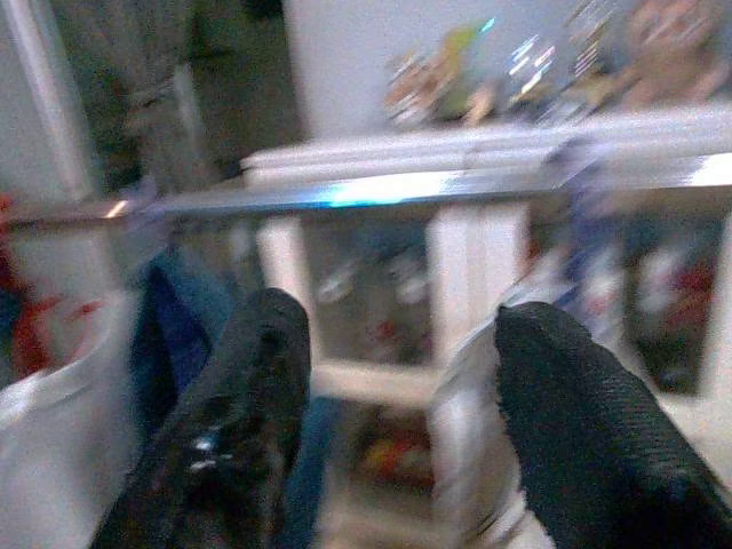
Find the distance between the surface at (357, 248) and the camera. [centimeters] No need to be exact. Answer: 85 centimeters
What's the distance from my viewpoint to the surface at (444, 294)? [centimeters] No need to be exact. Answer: 72 centimeters
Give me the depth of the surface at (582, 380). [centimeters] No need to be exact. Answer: 7 centimeters
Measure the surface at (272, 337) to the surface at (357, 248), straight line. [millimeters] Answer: 778 millimeters
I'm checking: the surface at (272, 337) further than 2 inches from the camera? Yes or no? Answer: Yes
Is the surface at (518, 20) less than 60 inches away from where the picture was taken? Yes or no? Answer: Yes
